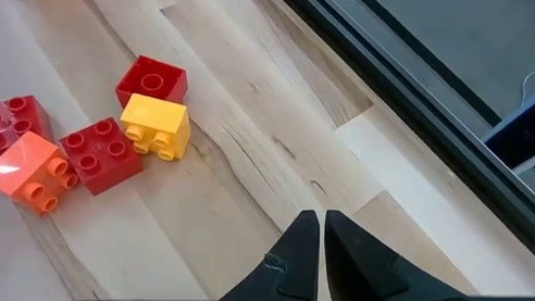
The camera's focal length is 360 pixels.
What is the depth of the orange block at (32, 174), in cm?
18.0
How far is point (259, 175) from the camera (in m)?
0.229
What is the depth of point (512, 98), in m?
1.516
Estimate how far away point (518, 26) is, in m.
1.761
